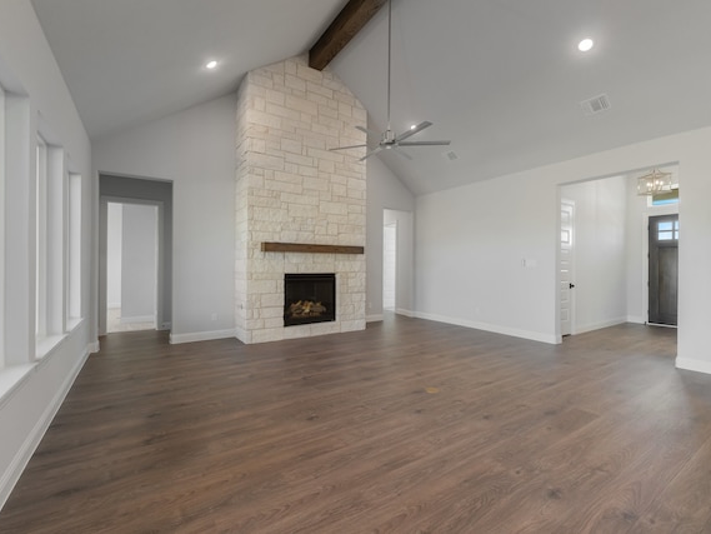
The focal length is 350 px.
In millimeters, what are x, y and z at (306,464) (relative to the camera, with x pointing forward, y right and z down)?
(2147, -303, 1212)

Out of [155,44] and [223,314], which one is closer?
[155,44]

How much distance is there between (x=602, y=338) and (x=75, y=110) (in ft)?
26.5

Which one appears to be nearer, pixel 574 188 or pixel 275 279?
pixel 275 279

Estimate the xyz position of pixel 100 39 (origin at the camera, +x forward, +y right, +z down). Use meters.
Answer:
(2.76, -2.07, -1.84)

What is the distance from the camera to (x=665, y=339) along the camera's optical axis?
6053mm

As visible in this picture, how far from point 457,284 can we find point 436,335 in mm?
1605

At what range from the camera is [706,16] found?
329 centimetres

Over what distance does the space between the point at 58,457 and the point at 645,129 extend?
657 centimetres

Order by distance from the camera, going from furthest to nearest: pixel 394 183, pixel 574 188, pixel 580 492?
pixel 394 183
pixel 574 188
pixel 580 492

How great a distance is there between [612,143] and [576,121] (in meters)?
0.57

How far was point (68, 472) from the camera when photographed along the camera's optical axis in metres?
1.99

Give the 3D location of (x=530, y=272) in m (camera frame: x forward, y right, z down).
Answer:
(6.00, 2.91, 0.08)

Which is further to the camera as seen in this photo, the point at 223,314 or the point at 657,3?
the point at 223,314

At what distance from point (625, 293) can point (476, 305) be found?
3.63 m

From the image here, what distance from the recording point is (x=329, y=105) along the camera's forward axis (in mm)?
6096

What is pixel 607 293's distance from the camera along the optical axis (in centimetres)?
735

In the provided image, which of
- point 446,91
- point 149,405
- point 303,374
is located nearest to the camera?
point 149,405

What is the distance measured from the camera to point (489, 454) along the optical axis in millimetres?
2330

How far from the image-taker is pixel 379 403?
10.2 feet

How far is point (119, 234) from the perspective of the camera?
7982mm

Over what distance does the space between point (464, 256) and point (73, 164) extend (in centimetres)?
632

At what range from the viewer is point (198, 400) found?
10.1ft
